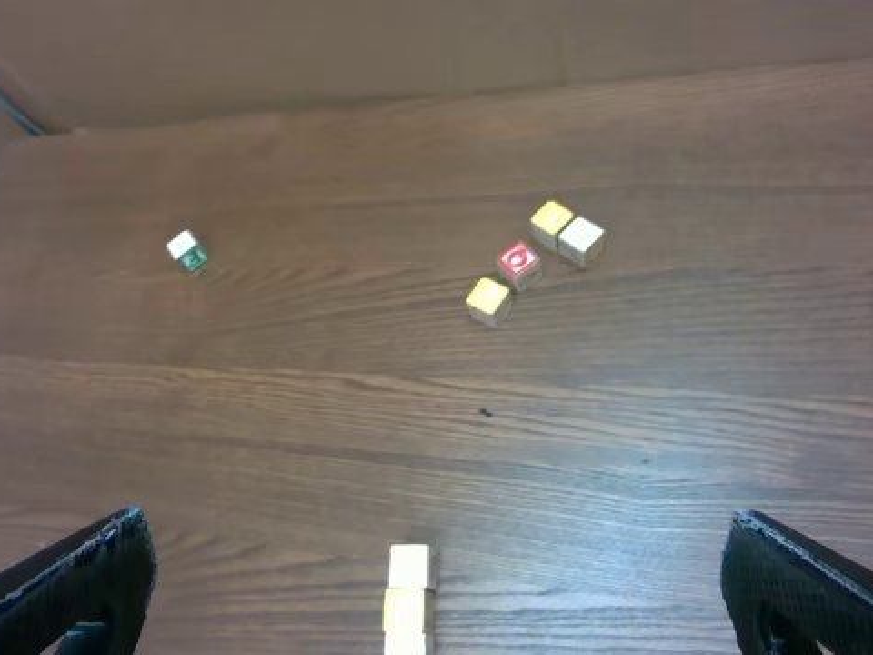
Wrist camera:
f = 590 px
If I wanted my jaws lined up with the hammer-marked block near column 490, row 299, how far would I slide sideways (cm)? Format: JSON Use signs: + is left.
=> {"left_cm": -4.7}
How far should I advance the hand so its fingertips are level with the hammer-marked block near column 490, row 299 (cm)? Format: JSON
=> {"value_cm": 42.6}
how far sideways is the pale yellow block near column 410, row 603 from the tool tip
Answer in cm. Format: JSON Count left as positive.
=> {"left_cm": 2.0}
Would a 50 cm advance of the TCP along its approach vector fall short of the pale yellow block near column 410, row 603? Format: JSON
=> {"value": false}
